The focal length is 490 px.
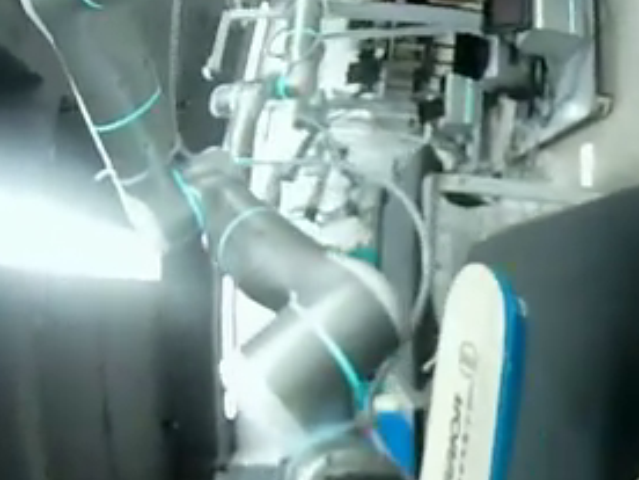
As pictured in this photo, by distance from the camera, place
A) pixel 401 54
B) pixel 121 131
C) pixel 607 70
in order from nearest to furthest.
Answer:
pixel 121 131, pixel 607 70, pixel 401 54

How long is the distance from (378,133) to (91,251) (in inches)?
91.02

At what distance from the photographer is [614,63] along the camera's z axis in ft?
4.970

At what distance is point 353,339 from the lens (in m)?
0.411

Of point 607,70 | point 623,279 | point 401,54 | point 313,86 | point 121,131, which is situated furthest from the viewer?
point 401,54

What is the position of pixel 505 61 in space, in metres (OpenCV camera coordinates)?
(0.795, -0.881, 2.102)

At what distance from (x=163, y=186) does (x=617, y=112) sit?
1.547m

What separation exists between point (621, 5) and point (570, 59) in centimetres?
33.3

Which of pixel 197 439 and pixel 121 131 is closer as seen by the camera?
pixel 121 131

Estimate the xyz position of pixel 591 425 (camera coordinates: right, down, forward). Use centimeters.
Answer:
(20.2, 13.6, 30.7)

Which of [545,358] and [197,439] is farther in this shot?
[197,439]

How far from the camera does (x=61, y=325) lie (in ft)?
10.629

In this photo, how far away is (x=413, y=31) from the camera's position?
2044 mm

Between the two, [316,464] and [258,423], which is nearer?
[316,464]

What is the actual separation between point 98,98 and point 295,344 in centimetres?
37.9

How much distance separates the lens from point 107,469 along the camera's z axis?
3.611m

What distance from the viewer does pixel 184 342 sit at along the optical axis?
16.135 ft

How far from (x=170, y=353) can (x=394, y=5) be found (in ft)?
12.854

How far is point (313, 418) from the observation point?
401 millimetres

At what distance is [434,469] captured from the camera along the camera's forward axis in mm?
170

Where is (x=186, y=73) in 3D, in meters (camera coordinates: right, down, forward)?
(-1.421, -1.709, 4.658)

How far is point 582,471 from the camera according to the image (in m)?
0.310

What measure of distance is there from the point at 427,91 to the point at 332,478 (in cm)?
366.5
